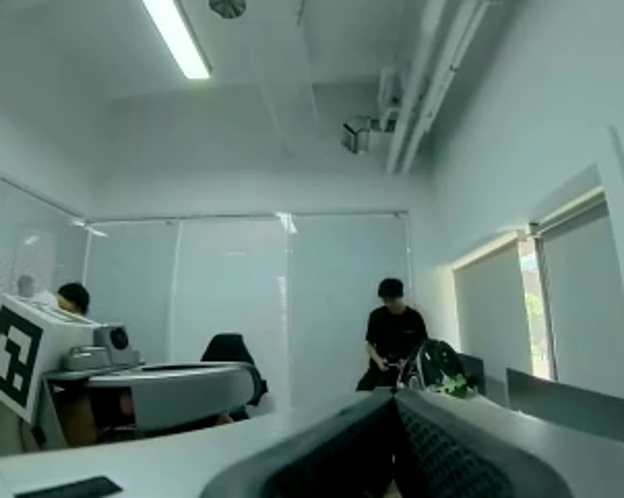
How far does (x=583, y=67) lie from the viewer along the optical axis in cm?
74.5

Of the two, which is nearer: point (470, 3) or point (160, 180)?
point (470, 3)

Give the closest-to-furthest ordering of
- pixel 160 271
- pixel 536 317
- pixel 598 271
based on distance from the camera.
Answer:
pixel 598 271 → pixel 536 317 → pixel 160 271

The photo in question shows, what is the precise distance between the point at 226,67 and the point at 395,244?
233.0 cm

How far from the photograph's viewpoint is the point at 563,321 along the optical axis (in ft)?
3.74

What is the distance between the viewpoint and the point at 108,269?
3093 millimetres

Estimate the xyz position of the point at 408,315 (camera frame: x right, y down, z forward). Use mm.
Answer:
(781, 559, 2463)

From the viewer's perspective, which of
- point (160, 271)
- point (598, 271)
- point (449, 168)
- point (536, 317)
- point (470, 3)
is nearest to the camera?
point (598, 271)

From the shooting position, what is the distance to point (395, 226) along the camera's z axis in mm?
2877

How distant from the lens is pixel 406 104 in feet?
6.45

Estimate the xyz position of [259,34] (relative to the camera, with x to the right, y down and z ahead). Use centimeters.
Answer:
(-50.7, -174.2, 230.0)

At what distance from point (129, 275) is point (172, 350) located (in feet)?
2.83

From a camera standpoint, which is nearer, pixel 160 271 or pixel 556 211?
pixel 556 211

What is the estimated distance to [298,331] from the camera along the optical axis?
2.76 metres

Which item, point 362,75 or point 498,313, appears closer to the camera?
point 498,313

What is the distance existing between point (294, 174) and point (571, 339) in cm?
269.0

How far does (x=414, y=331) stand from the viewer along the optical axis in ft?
7.88

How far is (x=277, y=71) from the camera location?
274.1cm

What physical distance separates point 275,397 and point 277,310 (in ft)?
2.51

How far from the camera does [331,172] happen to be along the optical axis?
10.023ft

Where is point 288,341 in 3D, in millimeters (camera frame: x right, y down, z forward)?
(-225, 820, 2753)

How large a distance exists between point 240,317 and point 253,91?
2368mm

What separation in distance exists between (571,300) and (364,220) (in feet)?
6.64
